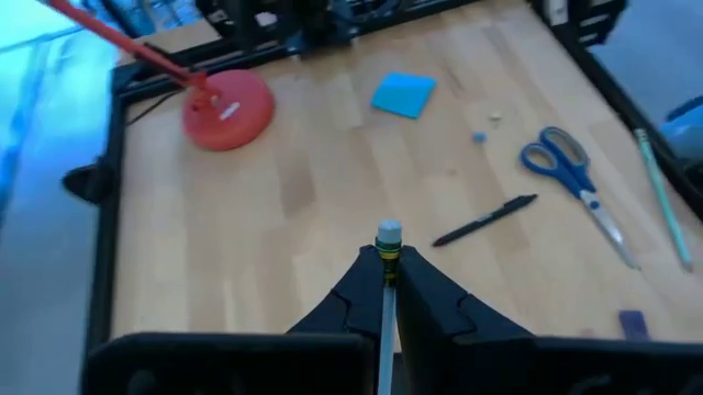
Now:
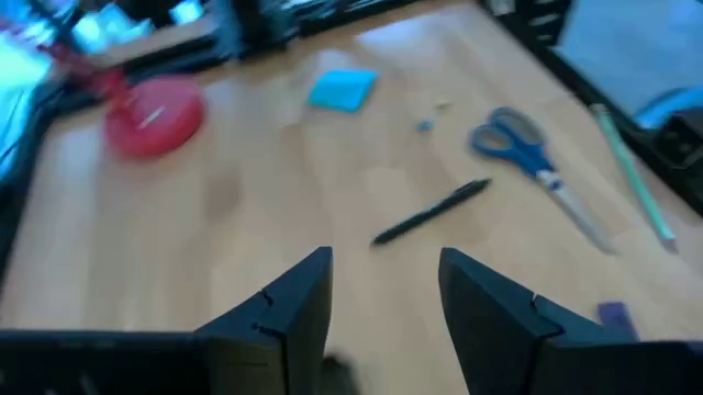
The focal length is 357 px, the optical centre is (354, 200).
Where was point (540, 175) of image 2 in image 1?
[582, 195]
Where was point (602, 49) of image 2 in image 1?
[643, 29]
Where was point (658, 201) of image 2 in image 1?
[683, 225]
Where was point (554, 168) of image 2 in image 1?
[593, 189]
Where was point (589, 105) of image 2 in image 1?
[632, 130]
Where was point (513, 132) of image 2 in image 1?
[560, 151]
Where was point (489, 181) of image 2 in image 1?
[535, 197]
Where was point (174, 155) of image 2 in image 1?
[248, 149]
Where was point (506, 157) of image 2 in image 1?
[552, 175]
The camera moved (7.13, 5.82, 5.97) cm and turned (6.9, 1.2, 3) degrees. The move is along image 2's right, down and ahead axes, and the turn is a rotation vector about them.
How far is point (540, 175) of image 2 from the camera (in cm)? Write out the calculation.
In image 1: (582, 195)
Lens distortion: small
Corrected for the turn = (582, 195) rotated by (-6.9, -1.2, -3) degrees = (573, 226)
Disparity in y = 226 - 175 = 51 px
Pixels from centre = 226 - 200 = 26 px
Depth = (focal length · move down - pixels from centre · move ahead) / disparity = (357 · 5.82 - 26 · 5.97) / 51 = (2077.74 - 155.22) / 51 = 1922.52 / 51 = 37.7 cm
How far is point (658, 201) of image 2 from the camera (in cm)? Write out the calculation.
In image 1: (683, 225)
Lens distortion: small
Corrected for the turn = (683, 225) rotated by (-6.9, -1.2, -3) degrees = (675, 251)
Disparity in y = 251 - 201 = 50 px
Pixels from centre = 251 - 200 = 51 px
Depth = (focal length · move down - pixels from centre · move ahead) / disparity = (357 · 5.82 - 51 · 5.97) / 50 = (2077.74 - 304.47) / 50 = 1773.27 / 50 = 35.5 cm
